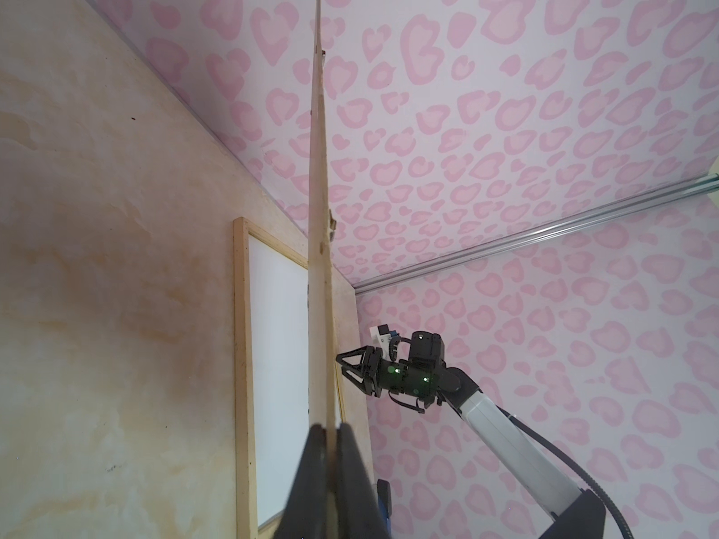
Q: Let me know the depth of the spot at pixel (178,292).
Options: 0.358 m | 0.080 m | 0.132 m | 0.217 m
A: 0.358 m
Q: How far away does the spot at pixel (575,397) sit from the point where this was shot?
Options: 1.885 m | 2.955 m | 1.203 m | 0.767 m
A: 0.767 m
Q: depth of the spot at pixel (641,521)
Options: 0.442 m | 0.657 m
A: 0.657 m
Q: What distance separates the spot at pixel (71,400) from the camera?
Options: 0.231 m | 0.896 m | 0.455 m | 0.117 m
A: 0.231 m
